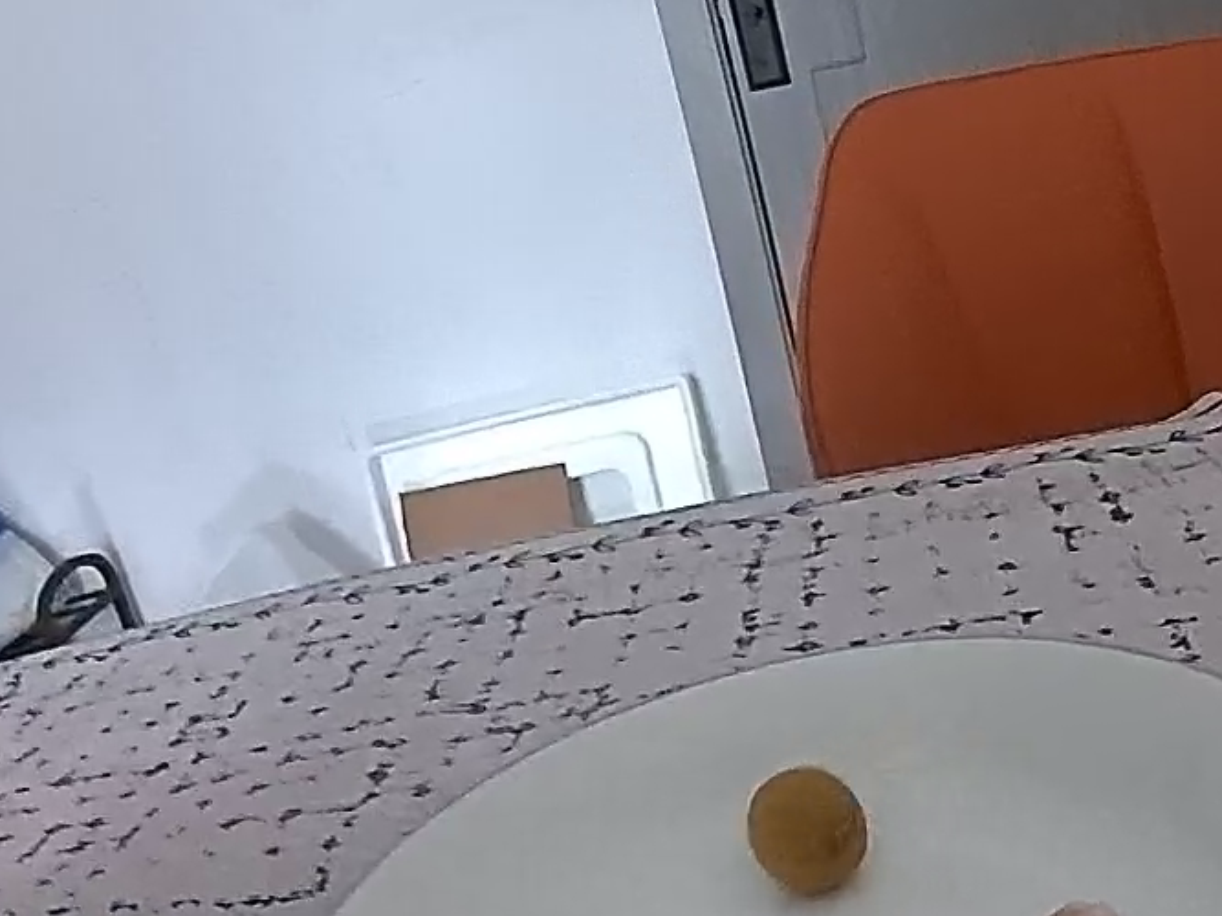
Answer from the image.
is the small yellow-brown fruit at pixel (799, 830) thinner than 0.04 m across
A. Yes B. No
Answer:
A.
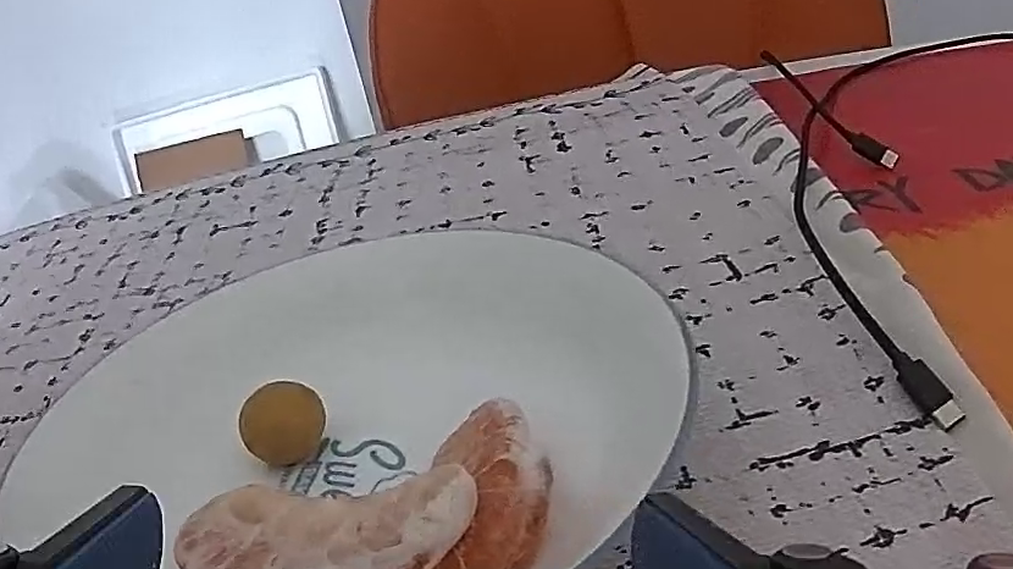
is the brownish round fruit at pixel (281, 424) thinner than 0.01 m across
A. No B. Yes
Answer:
A.
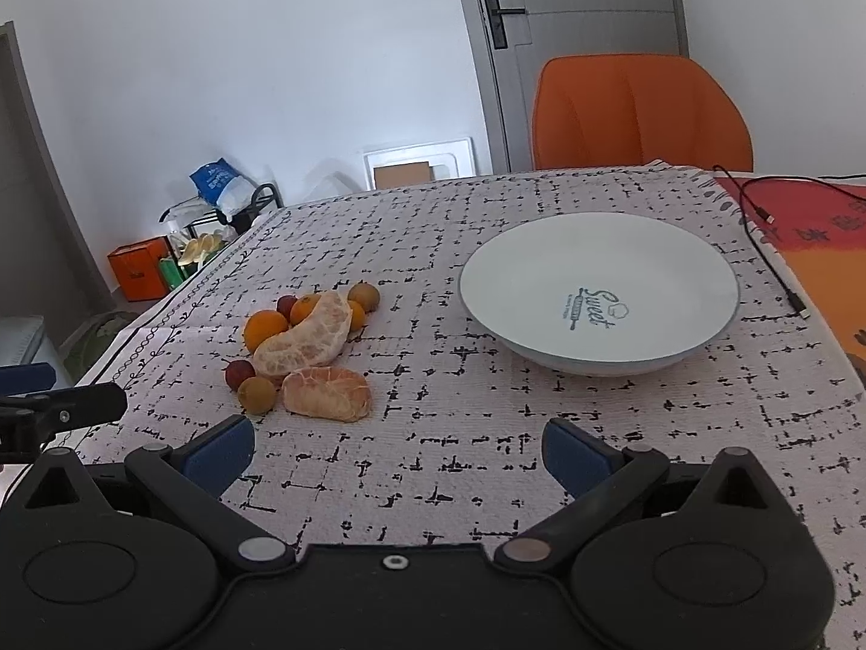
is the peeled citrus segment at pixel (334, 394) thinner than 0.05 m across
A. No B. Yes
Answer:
B.
